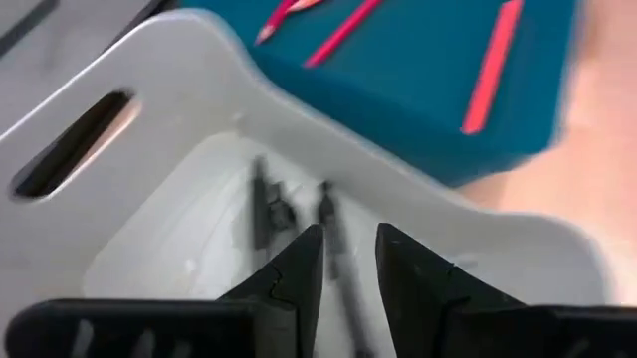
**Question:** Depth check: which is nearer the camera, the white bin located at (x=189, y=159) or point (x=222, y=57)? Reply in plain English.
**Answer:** Between the white bin located at (x=189, y=159) and point (x=222, y=57), the one that comes first in depth is point (x=222, y=57).

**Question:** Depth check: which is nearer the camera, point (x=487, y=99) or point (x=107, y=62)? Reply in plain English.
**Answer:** Between point (x=487, y=99) and point (x=107, y=62), the one that comes first in depth is point (x=107, y=62).

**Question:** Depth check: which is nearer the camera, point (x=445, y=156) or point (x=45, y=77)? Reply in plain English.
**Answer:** Between point (x=445, y=156) and point (x=45, y=77), the one that comes first in depth is point (x=445, y=156).

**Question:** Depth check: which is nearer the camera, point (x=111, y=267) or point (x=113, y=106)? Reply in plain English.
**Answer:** Between point (x=111, y=267) and point (x=113, y=106), the one that comes first in depth is point (x=111, y=267).

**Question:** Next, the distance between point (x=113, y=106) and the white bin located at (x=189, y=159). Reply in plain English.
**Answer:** In the real scene, point (x=113, y=106) and the white bin located at (x=189, y=159) are separated by 2 inches, point to point.

